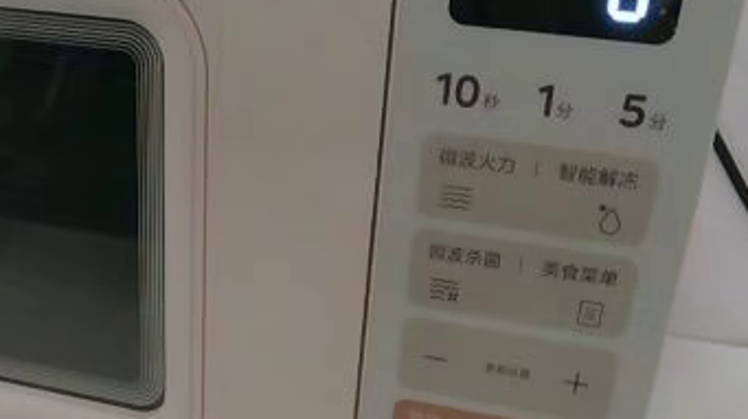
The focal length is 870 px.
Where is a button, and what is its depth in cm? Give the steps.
Pixel: (468, 363)
Opposite edges: (402, 352), (611, 389)
Size in pixels = sqrt((611 - 402)**2 + (389 - 352)**2) = 212 px
True size ~ 5.8 cm
Depth = focal length * true size / size in pixels = 870 * 5.8 / 212 = 23.8 cm
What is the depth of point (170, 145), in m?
0.25
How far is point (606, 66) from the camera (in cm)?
20.7
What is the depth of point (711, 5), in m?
0.20
